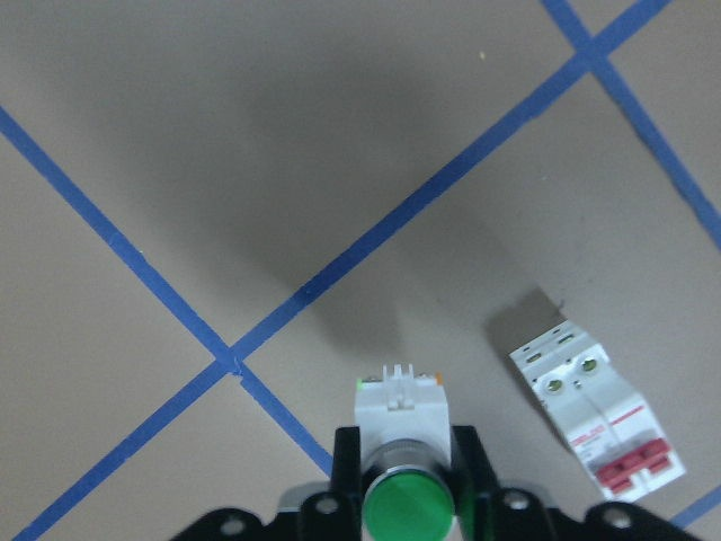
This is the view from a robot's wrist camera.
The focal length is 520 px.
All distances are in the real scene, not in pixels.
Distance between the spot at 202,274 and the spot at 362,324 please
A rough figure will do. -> 91 mm
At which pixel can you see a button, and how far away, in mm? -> 404,434, 156 mm
